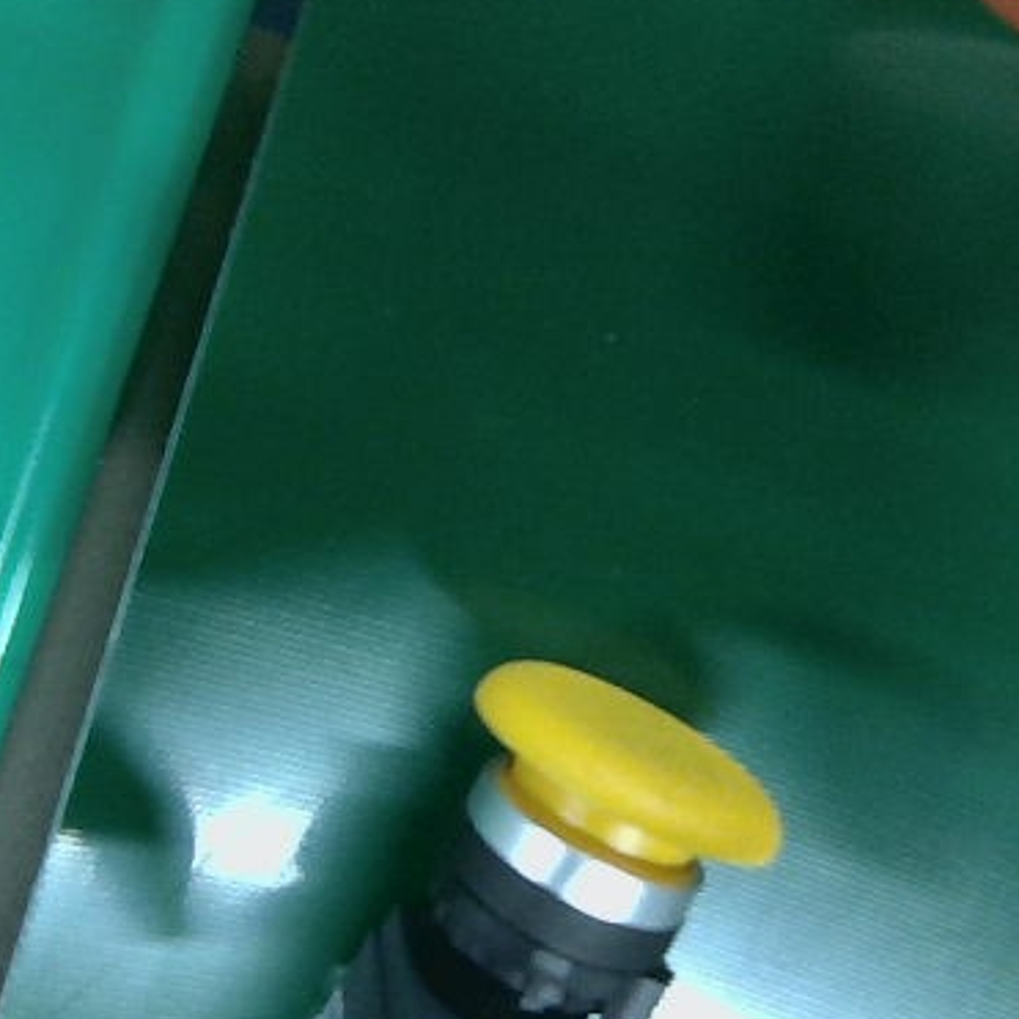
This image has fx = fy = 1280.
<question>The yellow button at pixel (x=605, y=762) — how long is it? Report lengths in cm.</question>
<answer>3.8</answer>
